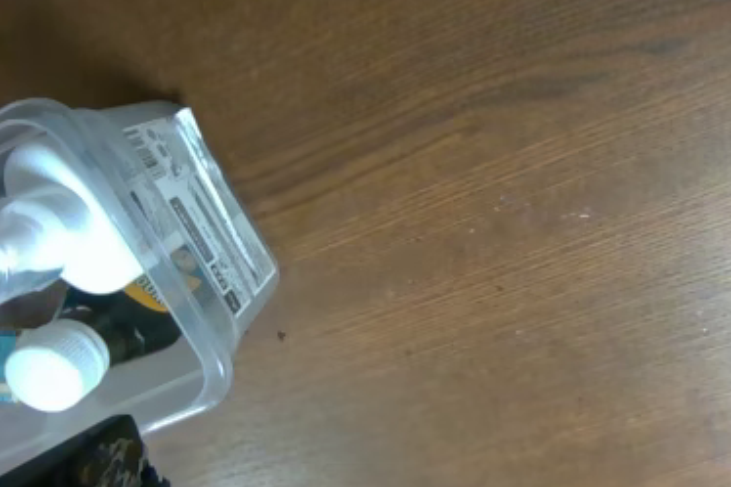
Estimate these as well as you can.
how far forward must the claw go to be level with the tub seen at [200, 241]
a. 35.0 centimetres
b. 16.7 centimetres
b
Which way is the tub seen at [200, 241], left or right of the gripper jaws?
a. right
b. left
b
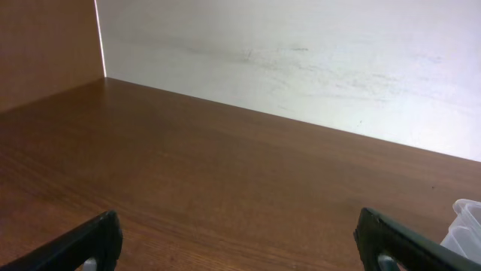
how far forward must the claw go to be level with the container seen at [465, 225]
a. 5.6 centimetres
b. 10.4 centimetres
b
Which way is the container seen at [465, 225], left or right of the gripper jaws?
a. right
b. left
a
